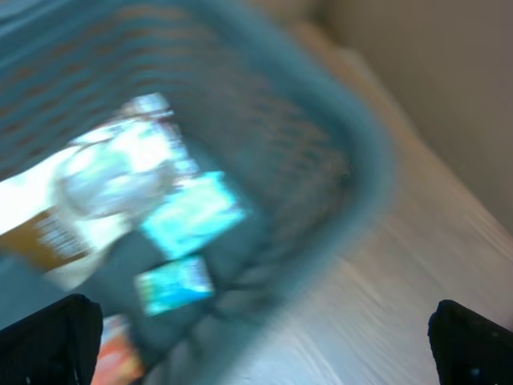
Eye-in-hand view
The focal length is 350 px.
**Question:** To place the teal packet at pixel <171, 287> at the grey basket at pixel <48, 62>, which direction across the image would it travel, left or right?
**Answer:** Left

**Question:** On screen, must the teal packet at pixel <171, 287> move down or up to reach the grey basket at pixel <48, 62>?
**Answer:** Up

